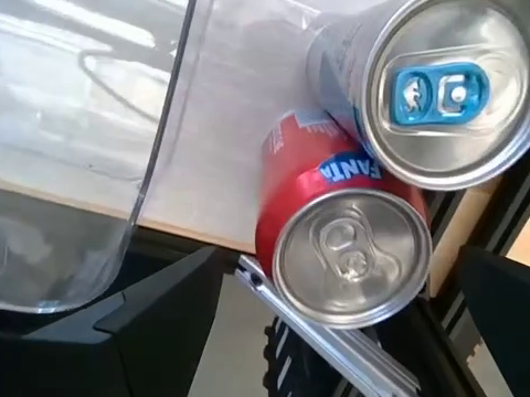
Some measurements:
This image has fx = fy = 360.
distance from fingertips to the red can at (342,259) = 0.6 in.
